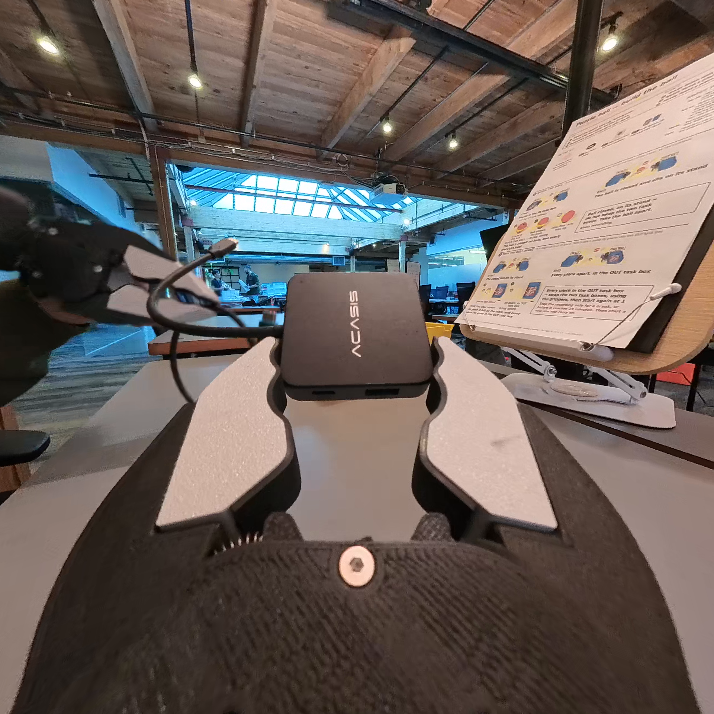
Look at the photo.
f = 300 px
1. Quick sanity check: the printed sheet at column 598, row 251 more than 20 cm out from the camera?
Yes.
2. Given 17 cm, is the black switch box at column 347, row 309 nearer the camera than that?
Yes.
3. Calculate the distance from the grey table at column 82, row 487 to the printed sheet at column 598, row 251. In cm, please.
61.9 cm.
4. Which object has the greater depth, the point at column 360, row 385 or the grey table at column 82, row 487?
The grey table at column 82, row 487.
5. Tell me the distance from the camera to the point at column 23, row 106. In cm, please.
365.1 cm.
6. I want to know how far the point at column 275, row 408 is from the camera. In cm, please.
8.9 cm.
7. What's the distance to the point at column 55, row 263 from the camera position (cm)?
26.1 cm.
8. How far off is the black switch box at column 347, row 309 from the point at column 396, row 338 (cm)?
2.5 cm.
